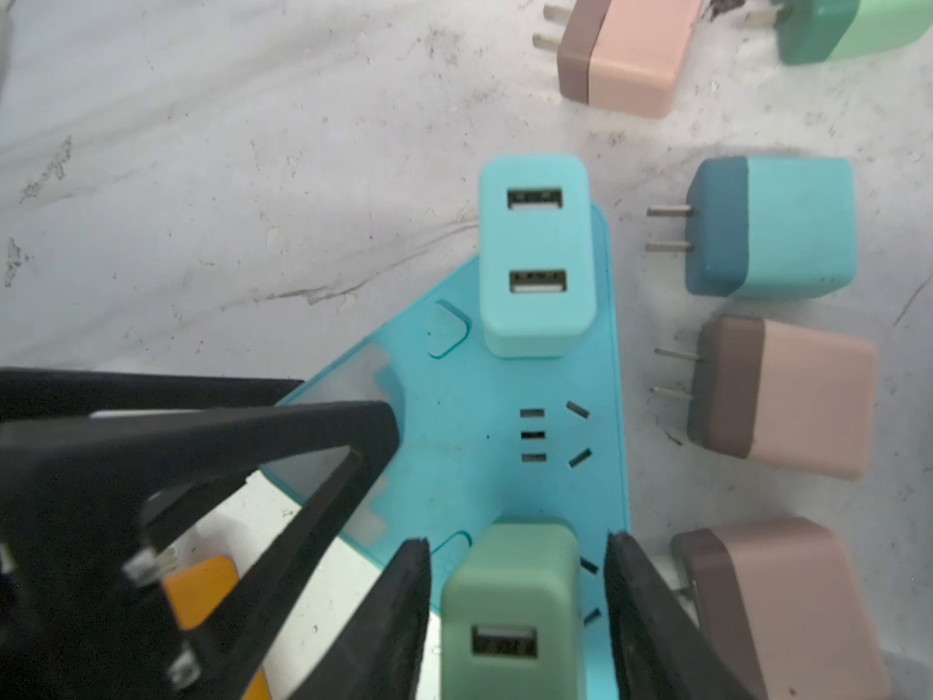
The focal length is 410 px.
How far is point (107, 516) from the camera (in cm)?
6.2
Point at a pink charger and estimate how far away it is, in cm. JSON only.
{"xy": [625, 44], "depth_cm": 15.1}
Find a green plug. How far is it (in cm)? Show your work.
Location: (508, 577)
Endpoints: (441, 611), (579, 611)
Span in pixels = 579 - 441 = 138 px
Physical span ≈ 2.6 cm
Distance from the camera = focal length · physical span / span in pixels = 410 · 2.6 / 138 = 7.7 cm
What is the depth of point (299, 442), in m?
0.096
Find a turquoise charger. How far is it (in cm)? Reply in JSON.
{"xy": [533, 255], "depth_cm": 9.0}
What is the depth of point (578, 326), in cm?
8.9
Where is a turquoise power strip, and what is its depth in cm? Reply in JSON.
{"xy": [473, 437], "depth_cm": 12.6}
